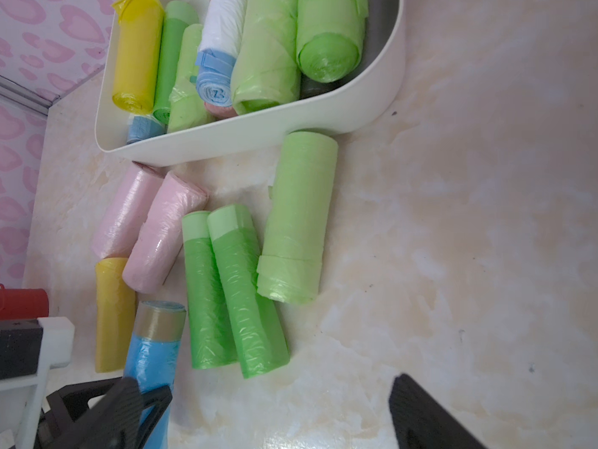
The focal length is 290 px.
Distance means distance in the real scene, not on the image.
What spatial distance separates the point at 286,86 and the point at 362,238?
0.133m

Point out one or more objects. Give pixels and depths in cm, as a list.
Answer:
- pale green roll (296,217): 23.8 cm

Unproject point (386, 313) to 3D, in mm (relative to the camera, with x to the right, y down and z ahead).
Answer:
(68, 67, 240)

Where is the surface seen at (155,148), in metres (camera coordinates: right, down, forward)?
(-0.163, -0.080, 0.304)

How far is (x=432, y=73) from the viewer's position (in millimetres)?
260

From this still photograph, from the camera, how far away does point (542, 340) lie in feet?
0.664

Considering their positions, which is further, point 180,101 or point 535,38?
point 180,101

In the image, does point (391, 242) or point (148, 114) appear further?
point (148, 114)

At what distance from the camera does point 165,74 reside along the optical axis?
343mm

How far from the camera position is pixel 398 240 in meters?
0.247

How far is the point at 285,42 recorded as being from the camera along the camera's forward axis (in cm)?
22.8

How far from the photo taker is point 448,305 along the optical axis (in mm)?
225

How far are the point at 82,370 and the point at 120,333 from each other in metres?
0.151

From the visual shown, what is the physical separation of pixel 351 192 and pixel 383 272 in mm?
72

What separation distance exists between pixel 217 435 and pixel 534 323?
28.4 centimetres

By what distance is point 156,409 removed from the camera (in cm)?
23.5

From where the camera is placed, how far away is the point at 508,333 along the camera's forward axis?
0.209 meters

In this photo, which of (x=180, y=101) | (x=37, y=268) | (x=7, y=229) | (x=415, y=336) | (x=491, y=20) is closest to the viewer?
(x=415, y=336)
